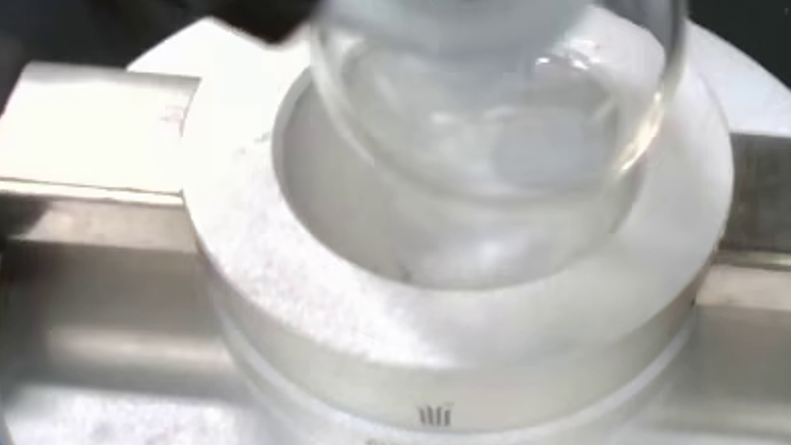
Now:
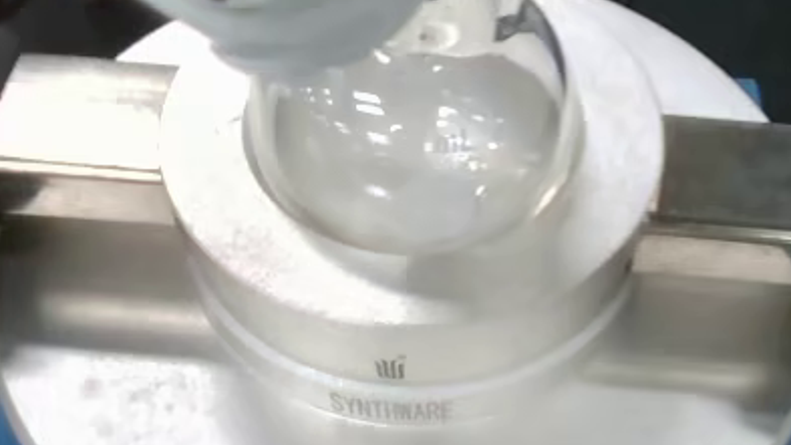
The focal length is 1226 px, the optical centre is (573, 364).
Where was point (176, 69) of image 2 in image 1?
[197, 81]
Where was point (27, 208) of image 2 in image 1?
[32, 233]
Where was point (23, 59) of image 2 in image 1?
[29, 68]
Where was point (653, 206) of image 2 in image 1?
[723, 234]
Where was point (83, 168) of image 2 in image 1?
[96, 190]
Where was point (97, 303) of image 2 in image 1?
[108, 337]
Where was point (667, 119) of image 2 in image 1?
[735, 138]
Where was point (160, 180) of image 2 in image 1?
[181, 204]
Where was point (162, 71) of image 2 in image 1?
[181, 83]
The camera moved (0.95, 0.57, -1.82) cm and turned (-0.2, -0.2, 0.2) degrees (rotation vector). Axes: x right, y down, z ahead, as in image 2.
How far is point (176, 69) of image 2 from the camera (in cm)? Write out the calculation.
Match in image 1: (197, 81)
Lens distortion: small
Corrected for the turn = (197, 81) rotated by (0.2, 0.2, -0.2) degrees = (200, 78)
Parallax in x = 200 − 176 = 24 px
Pixels from centre = 200 − 573 = -373 px
Depth = (focal length × move right − pixels from centre × move ahead) / parallax = (1226 × 0.95 − (-373) × (-1.82)) / 24 = (1164.7 − 678.86) / 24 = 485.84 / 24 = 20.2 cm
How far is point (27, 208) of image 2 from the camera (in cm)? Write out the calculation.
Match in image 1: (32, 233)
Lens distortion: small
Corrected for the turn = (32, 233) rotated by (0.2, 0.2, -0.2) degrees = (36, 231)
Parallax in y = 231 − 208 = 23 px
Pixels from centre = 231 − 364 = -133 px
Depth = (focal length × move down − pixels from centre × move ahead) / parallax = (1226 × 0.57 − (-133) × (-1.82)) / 23 = (698.82 − 242.06) / 23 = 456.76 / 23 = 19.9 cm
